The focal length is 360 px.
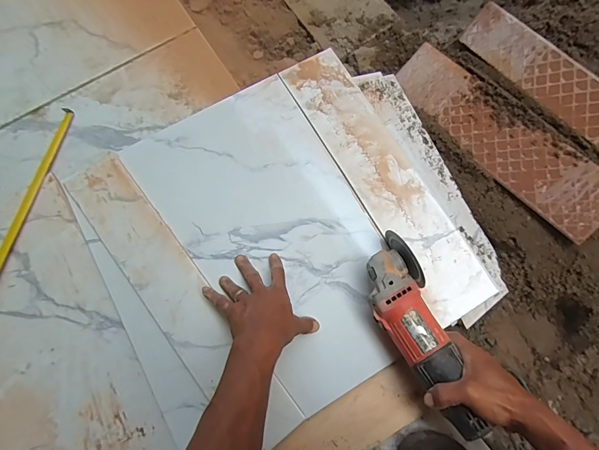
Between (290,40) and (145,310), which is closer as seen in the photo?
(145,310)

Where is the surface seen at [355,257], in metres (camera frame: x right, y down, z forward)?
(0.087, 0.050, 0.543)

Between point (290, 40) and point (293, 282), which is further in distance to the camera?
point (290, 40)

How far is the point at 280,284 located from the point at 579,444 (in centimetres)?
36.7

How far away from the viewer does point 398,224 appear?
55.1 cm

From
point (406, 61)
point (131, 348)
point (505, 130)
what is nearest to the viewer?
point (131, 348)

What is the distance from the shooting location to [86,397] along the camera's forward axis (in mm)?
552

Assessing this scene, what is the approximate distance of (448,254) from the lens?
531 millimetres

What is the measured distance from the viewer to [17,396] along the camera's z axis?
563 millimetres

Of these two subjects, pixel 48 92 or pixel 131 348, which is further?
pixel 48 92

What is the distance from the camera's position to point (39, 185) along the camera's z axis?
64.9 centimetres

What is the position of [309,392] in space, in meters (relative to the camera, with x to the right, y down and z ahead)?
(0.016, 0.235, 0.506)

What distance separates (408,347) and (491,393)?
0.340 ft

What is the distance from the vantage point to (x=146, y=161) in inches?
24.17

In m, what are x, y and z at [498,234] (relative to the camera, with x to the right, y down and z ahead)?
(0.393, 0.018, 0.670)

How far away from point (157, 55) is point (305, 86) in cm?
28.8

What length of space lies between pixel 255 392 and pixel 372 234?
28.9 cm

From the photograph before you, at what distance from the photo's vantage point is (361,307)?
0.527 metres

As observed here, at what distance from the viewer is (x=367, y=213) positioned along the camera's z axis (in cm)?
55.8

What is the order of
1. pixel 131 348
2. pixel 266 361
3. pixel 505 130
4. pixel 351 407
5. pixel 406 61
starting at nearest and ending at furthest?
pixel 266 361 → pixel 351 407 → pixel 131 348 → pixel 505 130 → pixel 406 61

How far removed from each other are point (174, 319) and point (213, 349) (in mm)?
72

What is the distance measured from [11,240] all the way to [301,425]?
21.13 inches

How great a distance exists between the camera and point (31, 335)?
580 millimetres
